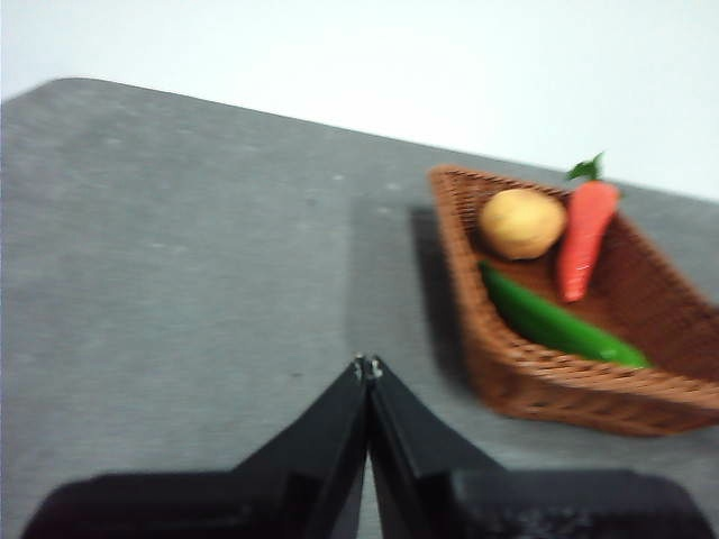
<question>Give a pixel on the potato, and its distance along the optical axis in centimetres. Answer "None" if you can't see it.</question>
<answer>column 524, row 222, 43.6 centimeters</answer>
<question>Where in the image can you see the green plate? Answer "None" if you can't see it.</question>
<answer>None</answer>
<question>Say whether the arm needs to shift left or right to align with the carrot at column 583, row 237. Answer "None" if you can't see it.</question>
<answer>Right.</answer>
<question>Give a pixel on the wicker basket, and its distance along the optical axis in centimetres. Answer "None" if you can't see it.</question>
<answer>column 563, row 387, 27.5 centimeters</answer>
